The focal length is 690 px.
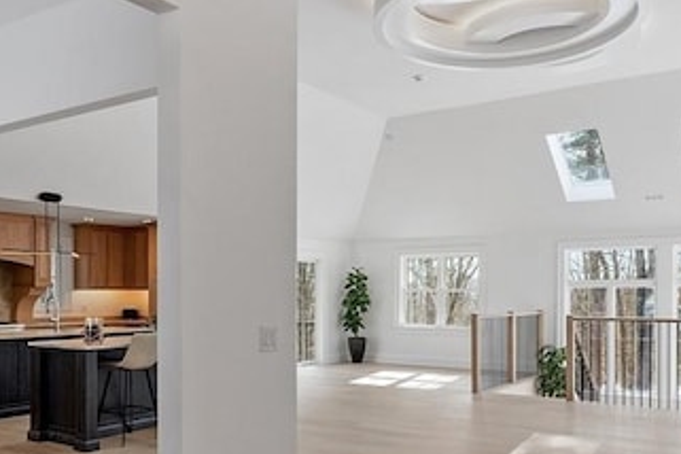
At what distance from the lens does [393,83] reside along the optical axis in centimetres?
814

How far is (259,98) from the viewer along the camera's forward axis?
9.70 feet

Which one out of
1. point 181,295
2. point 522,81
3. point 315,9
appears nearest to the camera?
point 181,295

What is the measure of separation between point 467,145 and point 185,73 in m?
7.78

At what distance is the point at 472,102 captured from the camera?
9077 millimetres

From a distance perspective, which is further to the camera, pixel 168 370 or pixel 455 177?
pixel 455 177

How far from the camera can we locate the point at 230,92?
9.22ft

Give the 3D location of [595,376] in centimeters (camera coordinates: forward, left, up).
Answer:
(997, -382, -225)

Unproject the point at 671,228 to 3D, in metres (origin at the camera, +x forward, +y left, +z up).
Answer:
(9.74, -4.79, -0.03)

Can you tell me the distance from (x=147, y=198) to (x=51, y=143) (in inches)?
64.4

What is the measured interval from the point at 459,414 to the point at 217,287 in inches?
192

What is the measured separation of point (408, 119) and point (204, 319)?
25.4 ft

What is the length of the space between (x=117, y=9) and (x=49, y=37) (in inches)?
26.9

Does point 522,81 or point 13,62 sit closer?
point 13,62

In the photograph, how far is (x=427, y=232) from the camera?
11936 millimetres

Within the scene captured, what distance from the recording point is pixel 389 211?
38.8ft

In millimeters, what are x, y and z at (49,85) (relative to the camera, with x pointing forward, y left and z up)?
(4192, 1703, 817)

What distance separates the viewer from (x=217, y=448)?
262 cm

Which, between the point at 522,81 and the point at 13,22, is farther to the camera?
the point at 522,81

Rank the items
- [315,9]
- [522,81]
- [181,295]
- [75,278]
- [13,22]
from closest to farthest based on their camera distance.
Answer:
1. [181,295]
2. [13,22]
3. [315,9]
4. [522,81]
5. [75,278]

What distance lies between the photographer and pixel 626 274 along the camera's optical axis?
10.2 meters

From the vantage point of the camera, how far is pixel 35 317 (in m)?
9.27

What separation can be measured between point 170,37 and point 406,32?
3232 mm
